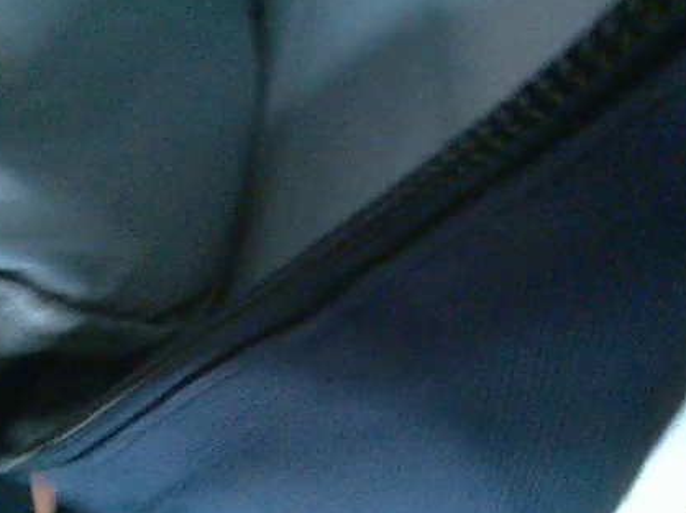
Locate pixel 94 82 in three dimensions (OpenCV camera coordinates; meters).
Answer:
(-0.067, -0.047, 0.183)

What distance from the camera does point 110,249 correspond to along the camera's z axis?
182 mm

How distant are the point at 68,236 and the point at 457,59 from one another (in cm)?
12.6

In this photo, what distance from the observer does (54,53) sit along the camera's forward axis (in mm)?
172

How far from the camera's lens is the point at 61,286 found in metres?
0.168

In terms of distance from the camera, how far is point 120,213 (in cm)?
18.7

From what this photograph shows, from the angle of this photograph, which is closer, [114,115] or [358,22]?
[114,115]

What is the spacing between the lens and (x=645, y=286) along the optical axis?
0.308ft

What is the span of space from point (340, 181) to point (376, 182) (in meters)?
0.014

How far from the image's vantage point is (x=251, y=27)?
23.6 centimetres

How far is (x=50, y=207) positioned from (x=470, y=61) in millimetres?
128

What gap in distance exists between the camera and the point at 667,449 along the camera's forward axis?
0.631 feet

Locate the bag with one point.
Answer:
(419,408)

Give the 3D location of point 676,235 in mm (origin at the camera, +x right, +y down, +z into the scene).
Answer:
(48, -3, 92)

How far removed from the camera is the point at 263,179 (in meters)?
0.244

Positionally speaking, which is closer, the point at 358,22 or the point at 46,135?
the point at 46,135

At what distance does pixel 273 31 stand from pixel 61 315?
0.126m
